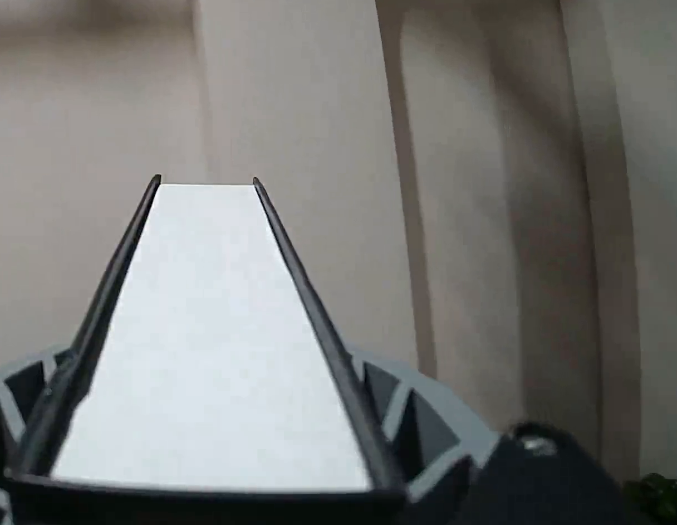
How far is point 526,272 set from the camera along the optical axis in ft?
6.268

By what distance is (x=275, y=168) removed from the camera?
141.0 cm

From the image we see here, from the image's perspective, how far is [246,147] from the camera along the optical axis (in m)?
1.379

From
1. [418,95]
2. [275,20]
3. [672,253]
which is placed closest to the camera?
[275,20]

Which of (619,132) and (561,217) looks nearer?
(619,132)

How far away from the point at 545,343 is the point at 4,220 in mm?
1769

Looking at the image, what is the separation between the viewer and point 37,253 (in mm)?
1394

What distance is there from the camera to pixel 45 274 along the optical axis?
1.408m

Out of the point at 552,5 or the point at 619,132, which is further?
the point at 552,5

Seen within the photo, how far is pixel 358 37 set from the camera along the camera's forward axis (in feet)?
4.789

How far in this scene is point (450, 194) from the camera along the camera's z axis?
180.1cm

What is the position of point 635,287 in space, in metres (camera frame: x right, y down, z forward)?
(0.951, 0.087, 1.830)

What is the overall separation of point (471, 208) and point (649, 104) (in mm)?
683

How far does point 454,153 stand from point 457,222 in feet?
0.718

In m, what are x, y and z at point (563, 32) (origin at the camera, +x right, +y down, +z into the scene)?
(0.812, -0.788, 1.906)

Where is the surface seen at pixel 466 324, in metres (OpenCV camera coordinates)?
(0.415, 0.198, 1.851)

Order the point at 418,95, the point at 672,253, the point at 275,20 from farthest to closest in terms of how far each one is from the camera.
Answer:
the point at 672,253, the point at 418,95, the point at 275,20

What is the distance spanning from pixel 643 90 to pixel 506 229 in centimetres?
63.8

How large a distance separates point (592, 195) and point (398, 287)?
85.6 cm

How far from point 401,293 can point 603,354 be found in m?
0.899

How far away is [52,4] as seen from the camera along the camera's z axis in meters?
1.338

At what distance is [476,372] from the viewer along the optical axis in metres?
1.875
